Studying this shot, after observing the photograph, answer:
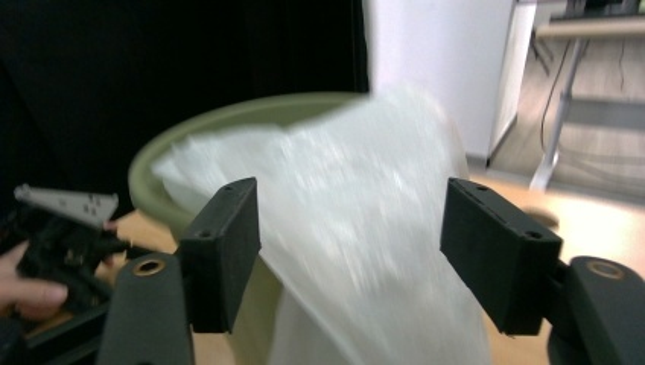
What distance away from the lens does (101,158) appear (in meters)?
1.117

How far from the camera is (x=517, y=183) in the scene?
1.624 metres

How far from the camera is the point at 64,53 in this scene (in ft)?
3.206

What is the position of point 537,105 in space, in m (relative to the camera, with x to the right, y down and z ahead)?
(1.686, -0.604, 2.551)

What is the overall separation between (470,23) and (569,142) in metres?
1.023

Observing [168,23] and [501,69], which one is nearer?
[168,23]

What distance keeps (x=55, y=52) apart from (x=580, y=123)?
2114mm

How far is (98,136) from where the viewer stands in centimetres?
109.5

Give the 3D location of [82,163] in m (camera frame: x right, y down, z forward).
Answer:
(-0.785, -0.065, 1.080)

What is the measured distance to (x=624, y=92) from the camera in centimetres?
248.8

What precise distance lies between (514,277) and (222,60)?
149.3 cm

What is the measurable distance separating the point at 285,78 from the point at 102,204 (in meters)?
1.382

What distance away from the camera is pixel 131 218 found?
54.1 cm

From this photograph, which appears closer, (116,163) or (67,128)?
(67,128)

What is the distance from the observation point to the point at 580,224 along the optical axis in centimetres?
42.3

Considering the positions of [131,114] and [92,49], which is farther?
[131,114]

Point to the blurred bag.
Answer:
(365, 198)

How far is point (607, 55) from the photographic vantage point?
10.020ft
